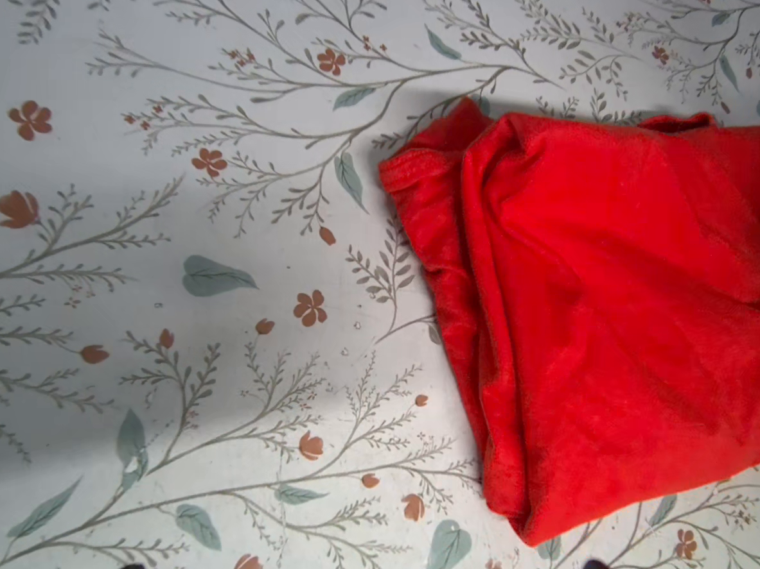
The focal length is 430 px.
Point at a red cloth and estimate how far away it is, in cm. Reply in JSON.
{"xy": [649, 366], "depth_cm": 23.4}
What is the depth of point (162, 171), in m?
0.20
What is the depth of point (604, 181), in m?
0.24
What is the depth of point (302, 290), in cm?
20.8
